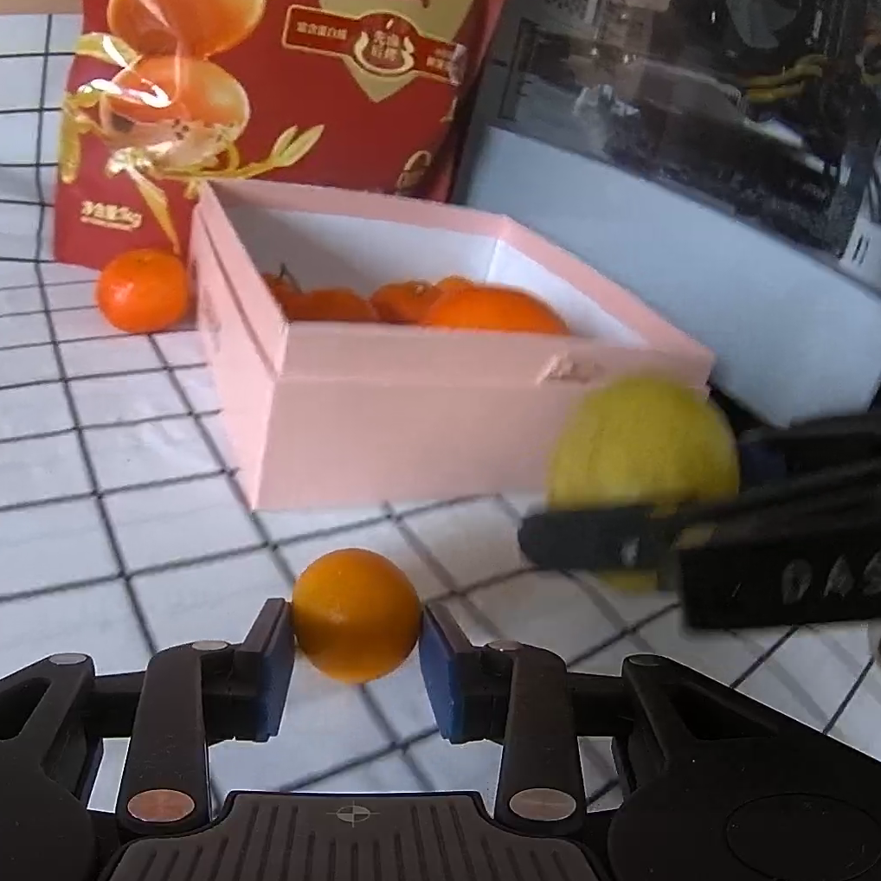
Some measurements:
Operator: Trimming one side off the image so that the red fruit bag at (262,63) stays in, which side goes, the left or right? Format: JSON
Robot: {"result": "right"}
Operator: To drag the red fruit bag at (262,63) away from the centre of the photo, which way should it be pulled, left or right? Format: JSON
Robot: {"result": "left"}
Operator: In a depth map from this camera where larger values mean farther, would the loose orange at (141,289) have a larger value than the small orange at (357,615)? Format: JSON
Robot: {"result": "yes"}
